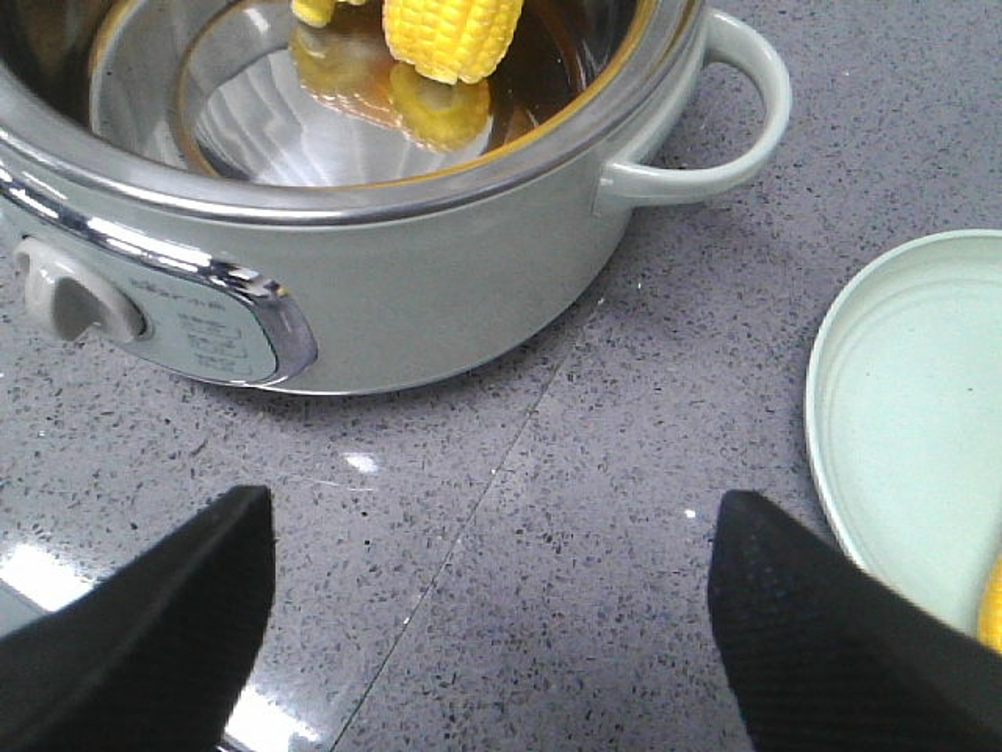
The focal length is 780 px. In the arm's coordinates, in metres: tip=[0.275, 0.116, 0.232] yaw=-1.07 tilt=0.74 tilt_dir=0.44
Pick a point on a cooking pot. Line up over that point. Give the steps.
Cooking pot: pixel (230, 273)
Going straight down, the gripper lands at: (464, 608)
Offset right in the image ≈ -0.066 m
Offset up in the image ≈ 0.075 m
Image right, in the arm's axes = (cos(yaw), sin(yaw)) = (cos(-1.07), sin(-1.07)) = (0.480, -0.877)
Image up, in the arm's axes = (-sin(yaw), cos(yaw)) = (0.877, 0.480)
Move = offset right × image right + offset up × image up = -0.066 × (0.480, -0.877) + 0.075 × (0.877, 0.480) = (0.034, 0.094) m
Goal = tip + move = (0.275, 0.116) + (0.034, 0.094) = (0.309, 0.210) m
Length of the move = √(0.034² + 0.094²) = 0.100 m
Lined up before the move (within 0.02 m)? 0.100 ≥ 0.02, so no
